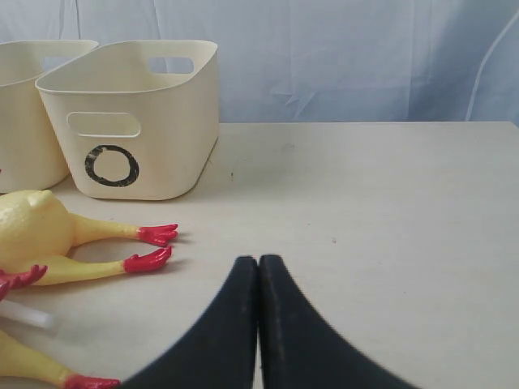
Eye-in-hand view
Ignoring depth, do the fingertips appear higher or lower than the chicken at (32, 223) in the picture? lower
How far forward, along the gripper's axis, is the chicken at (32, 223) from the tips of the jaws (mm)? 223
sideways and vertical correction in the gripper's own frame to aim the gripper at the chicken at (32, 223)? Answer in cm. left: 19.7 and down: 9.2
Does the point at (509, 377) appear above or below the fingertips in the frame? below
